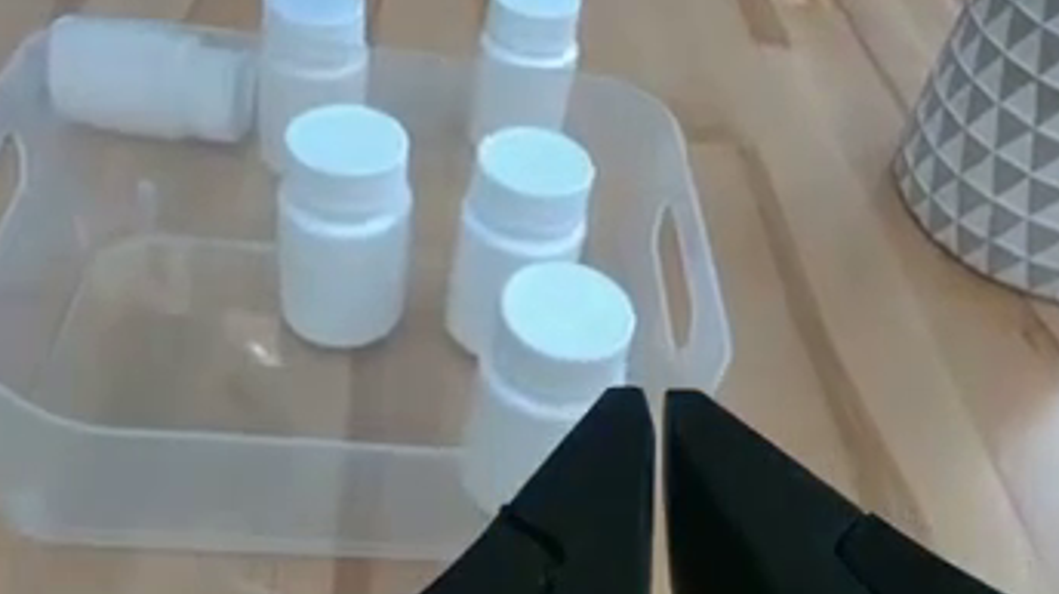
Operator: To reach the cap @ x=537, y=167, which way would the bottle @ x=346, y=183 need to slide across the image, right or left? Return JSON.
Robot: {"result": "right"}
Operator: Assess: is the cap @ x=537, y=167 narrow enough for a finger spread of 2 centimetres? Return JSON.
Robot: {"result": false}
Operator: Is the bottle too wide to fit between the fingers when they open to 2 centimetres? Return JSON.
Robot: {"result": true}
